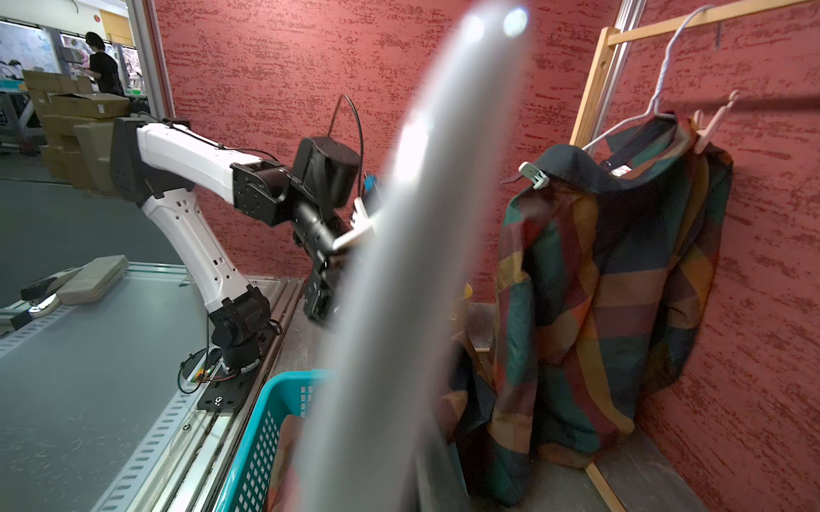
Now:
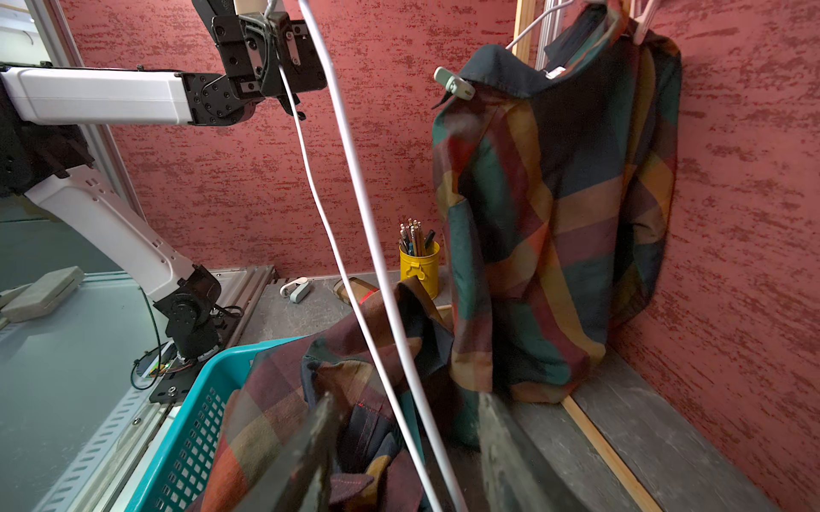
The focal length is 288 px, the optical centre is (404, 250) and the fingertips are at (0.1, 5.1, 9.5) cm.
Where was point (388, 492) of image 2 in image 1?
out of view
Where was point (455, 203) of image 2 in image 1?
[522, 281]
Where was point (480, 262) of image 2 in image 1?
[534, 334]
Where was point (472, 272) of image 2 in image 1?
[527, 343]
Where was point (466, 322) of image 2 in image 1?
[513, 387]
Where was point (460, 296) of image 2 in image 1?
[511, 362]
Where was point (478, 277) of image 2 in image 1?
[531, 348]
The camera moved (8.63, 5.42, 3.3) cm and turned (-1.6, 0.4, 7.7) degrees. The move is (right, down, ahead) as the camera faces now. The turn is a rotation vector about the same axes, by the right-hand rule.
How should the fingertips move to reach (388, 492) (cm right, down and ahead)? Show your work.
In image 1: out of view, so can't triangulate
Depth ≈ 21.3 cm
Right of the camera ≈ -1.2 cm
Down from the camera ≈ 16.8 cm
Offset = (right, down, depth) - fingertips = (-1.2, 16.8, 21.3) - (0.1, 5.1, 9.5) = (-1.3, 11.7, 11.8) cm
Would closing now pinch that exact spot? no
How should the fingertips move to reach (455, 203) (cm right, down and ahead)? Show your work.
In image 1: (522, 281)
Lens distortion: small
With the camera's turn undone = (522, 281) rotated by (1.6, -0.4, -7.7) degrees = (522, 257)
Parallax in x = 522 - 455 = 67 px
Pixels from centre = 522 - 404 = 118 px
Depth = (focal length × move right - pixels from centre × move ahead) / parallax = (288 × 8.63 - 118 × 3.3) / 67 = (2485.44 - 389.4) / 67 = 2096.04 / 67 = 31.3 cm
Right of the camera ≈ 5.6 cm
Down from the camera ≈ -4.8 cm
Offset = (right, down, depth) - fingertips = (5.6, -4.8, 31.3) - (0.1, 5.1, 9.5) = (5.5, -9.9, 21.8) cm
Would closing now pinch that exact spot? no
